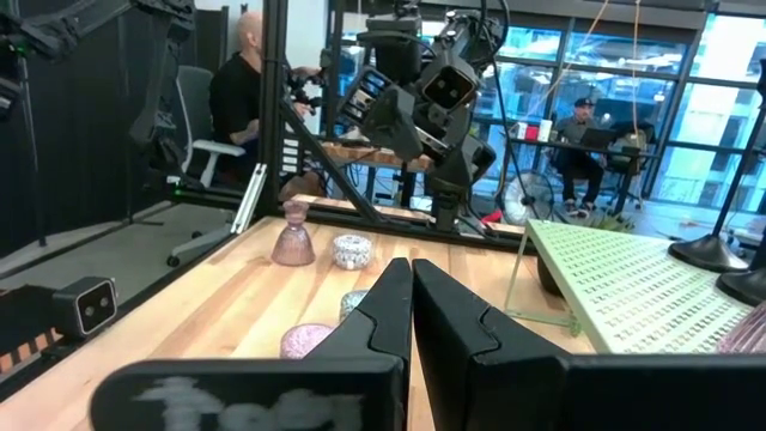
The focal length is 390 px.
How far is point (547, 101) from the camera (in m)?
3.971
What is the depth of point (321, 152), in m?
0.745
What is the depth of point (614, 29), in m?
3.758
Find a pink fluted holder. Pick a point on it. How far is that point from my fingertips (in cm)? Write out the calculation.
Where the fingertips would meet: pixel (418, 280), depth ~ 10.9 cm
Pink fluted holder: pixel (293, 249), depth ~ 60.0 cm
Forward = object depth - fingertip depth = 60.0 - 10.9 = 49.1 cm
Right of the fingertips ~ -14.4 cm
Down from the fingertips ~ 3.6 cm
Distance = sqrt(forward**2 + right**2 + down**2) = sqrt(49.1**2 + (-14.4)**2 + 3.6**2) = 51.3 cm
